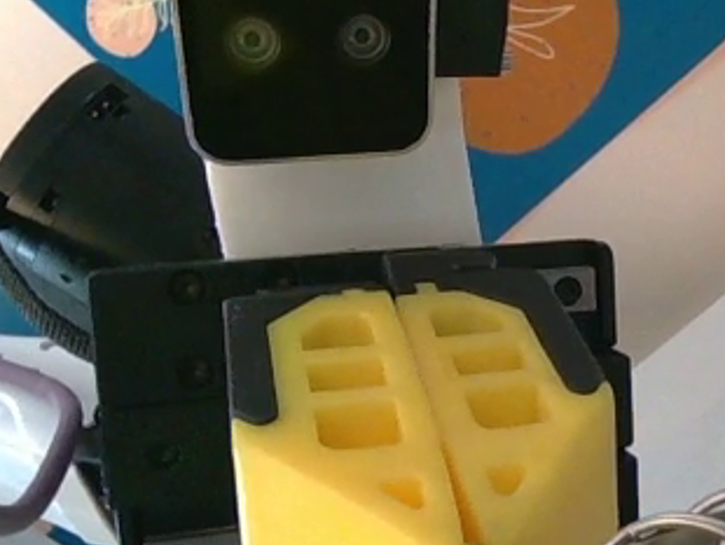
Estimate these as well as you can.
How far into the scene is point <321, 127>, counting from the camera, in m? 0.167 metres or so.
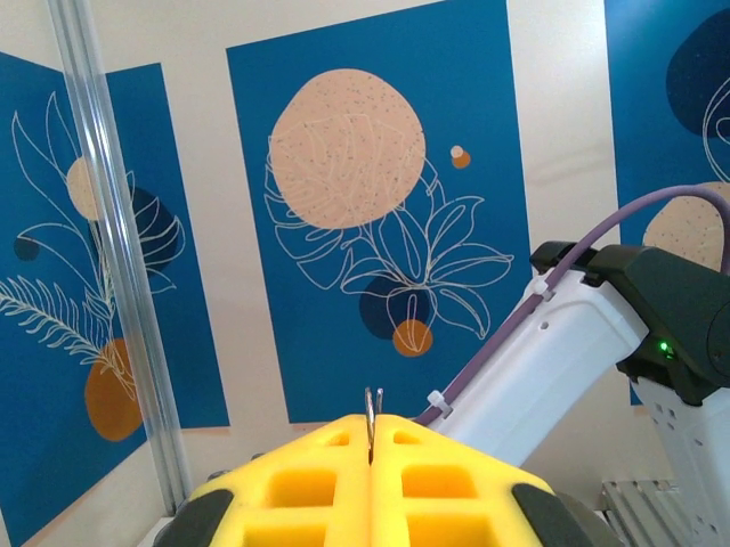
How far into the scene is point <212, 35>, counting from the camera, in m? 0.687 metres or so.
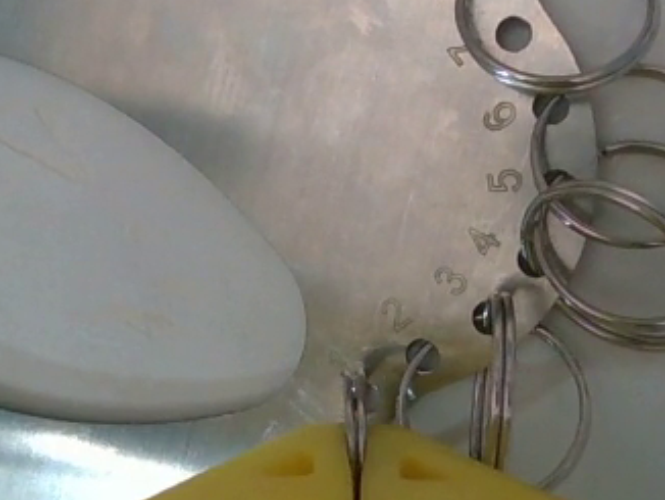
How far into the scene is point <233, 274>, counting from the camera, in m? 0.112 metres or so.
